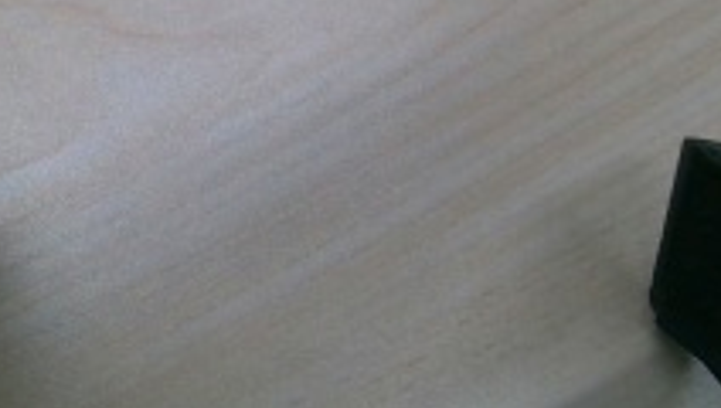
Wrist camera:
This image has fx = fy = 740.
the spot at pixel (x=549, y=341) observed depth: 4.0 inches
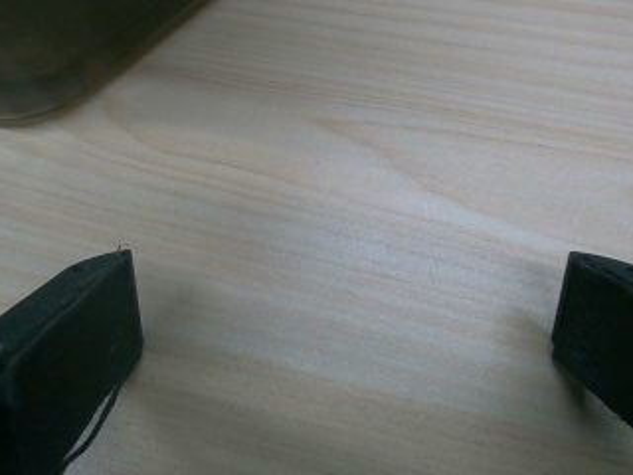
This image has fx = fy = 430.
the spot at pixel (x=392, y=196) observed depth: 4.6 inches
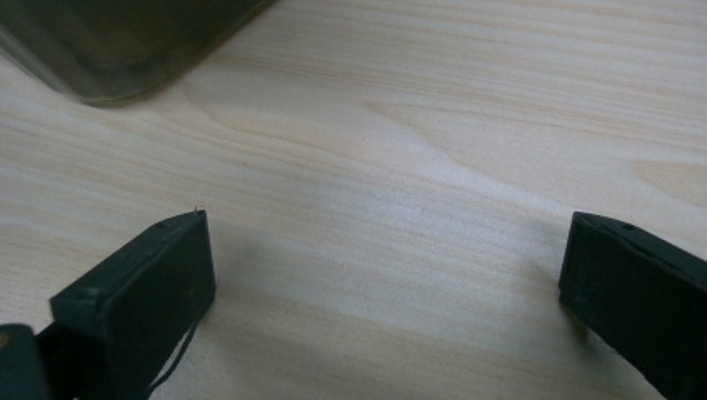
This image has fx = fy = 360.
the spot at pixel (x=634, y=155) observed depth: 4.6 inches
